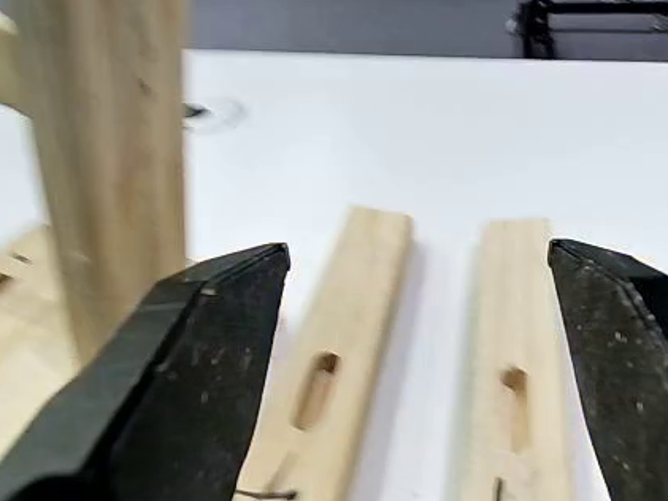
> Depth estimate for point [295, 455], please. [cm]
About 17.3 cm.
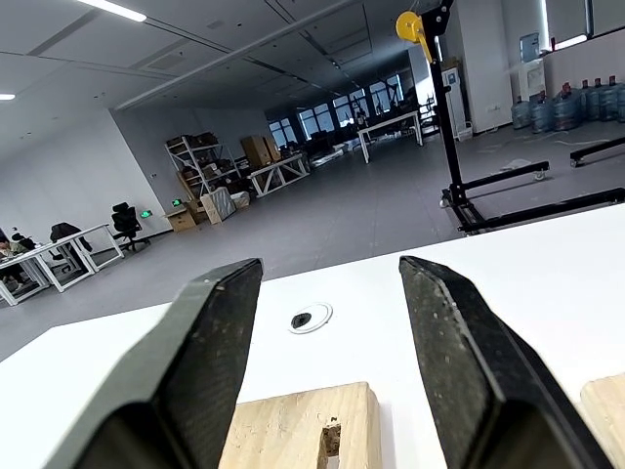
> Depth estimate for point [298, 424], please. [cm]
About 20.7 cm.
